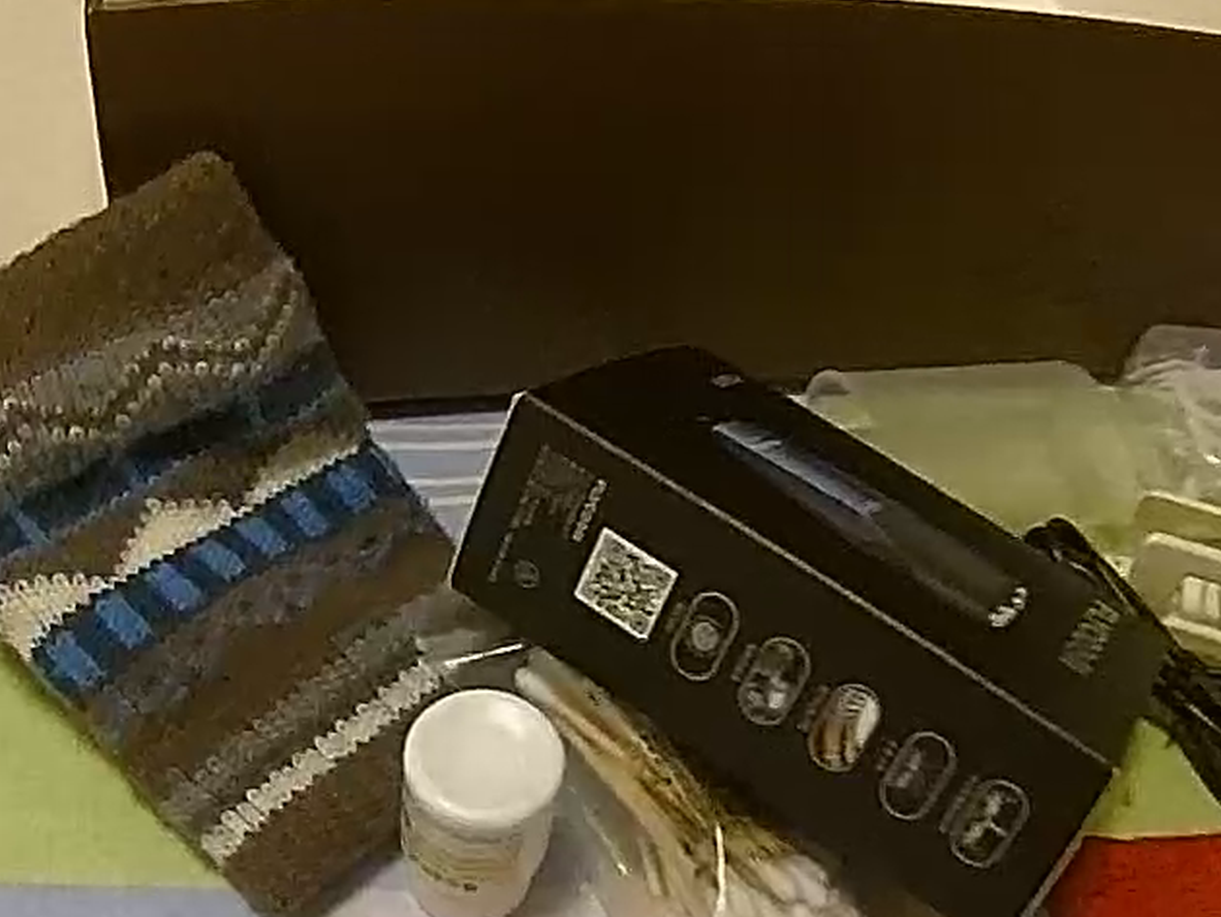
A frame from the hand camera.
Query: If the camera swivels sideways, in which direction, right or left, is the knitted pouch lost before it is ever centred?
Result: Right.
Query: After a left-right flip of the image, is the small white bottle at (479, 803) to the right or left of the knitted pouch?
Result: Left.
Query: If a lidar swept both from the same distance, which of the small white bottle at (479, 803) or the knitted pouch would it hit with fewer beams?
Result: The small white bottle.
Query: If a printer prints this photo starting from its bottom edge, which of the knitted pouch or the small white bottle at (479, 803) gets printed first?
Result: The small white bottle.
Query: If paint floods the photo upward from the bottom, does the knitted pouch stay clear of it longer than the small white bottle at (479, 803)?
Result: Yes.
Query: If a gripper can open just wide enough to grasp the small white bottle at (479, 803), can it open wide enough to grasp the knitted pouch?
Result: No.
